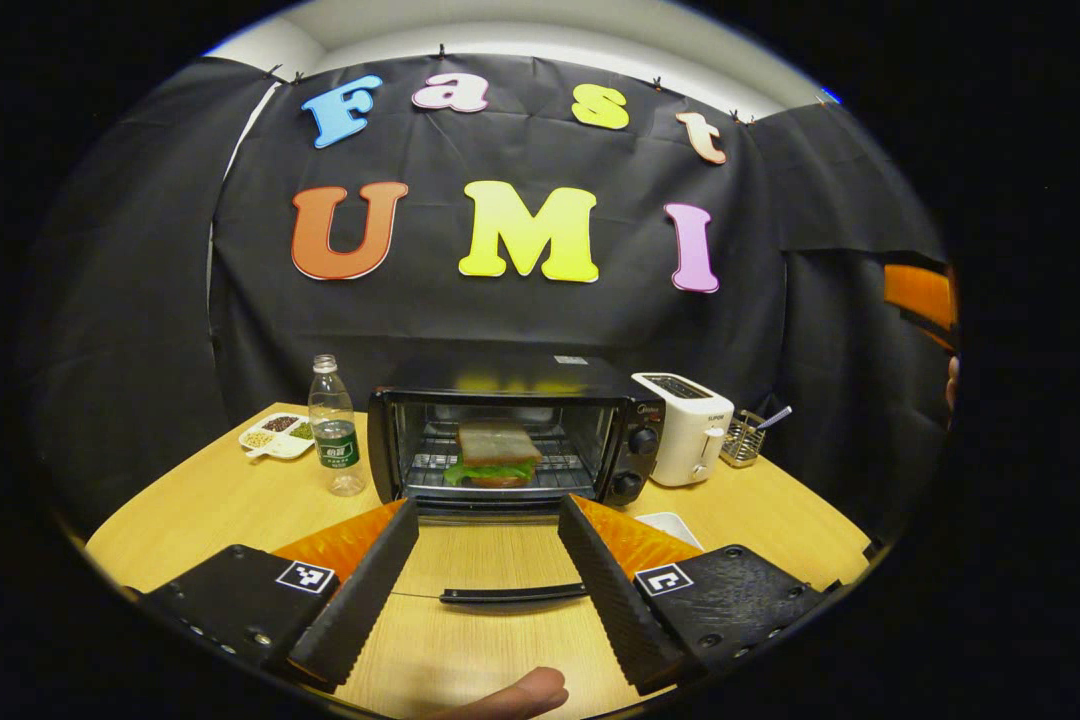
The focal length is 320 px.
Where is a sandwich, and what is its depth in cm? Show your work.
Location: (497, 458)
Edges: (459, 455), (540, 455)
Size in pixels = 540 - 459 = 81 px
Physical size ~ 9.8 cm
Depth = focal length * physical size / size in pixels = 320 * 9.8 / 81 = 38.7 cm
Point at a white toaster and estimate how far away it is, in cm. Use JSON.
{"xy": [697, 408], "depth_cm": 38.2}
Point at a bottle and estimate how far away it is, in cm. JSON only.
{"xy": [328, 396], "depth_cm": 34.6}
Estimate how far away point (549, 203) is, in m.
0.694
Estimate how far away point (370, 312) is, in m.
0.706
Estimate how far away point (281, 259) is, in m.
0.637
